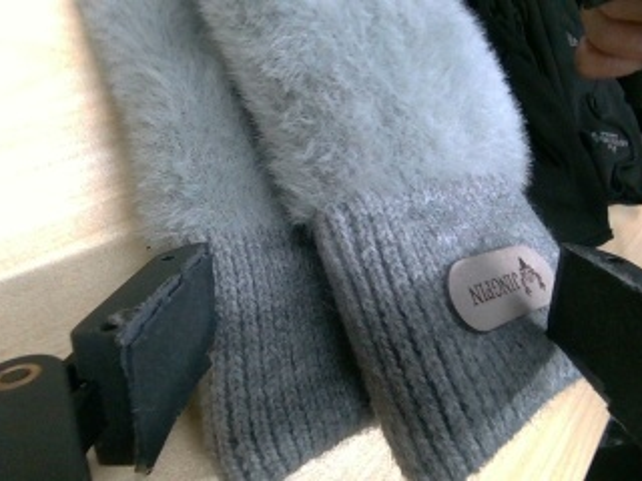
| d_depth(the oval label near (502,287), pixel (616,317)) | 3.2 cm. |
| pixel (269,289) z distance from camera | 11.5 cm. |
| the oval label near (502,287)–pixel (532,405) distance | 3.3 cm. |
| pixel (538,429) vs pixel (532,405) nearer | Pixel (532,405). |
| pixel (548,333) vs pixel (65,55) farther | Pixel (65,55). |
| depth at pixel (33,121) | 11.6 cm. |
